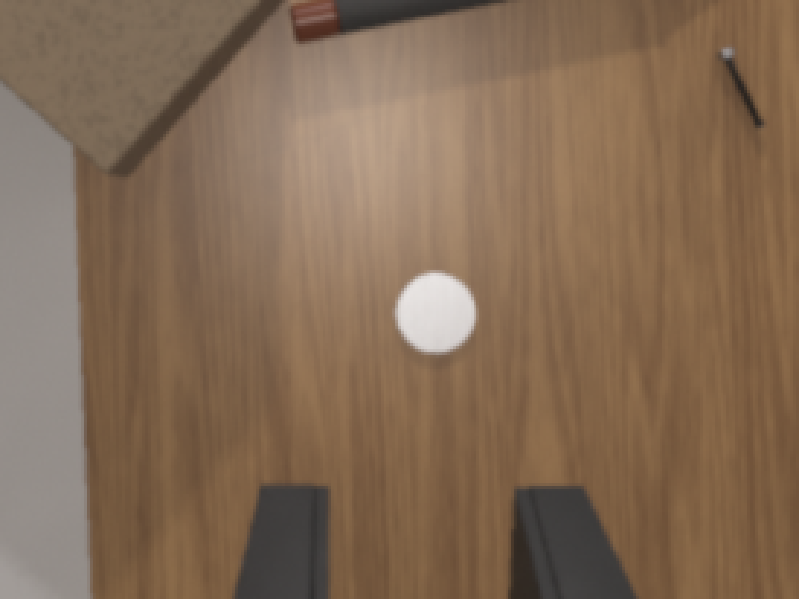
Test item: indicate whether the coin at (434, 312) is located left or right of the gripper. right
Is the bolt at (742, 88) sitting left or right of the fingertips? right
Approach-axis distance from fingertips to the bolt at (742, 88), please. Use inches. ~9.4 in
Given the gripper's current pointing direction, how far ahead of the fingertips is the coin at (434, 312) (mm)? ~215 mm
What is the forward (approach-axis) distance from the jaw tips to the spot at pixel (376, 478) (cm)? ~20.0 cm
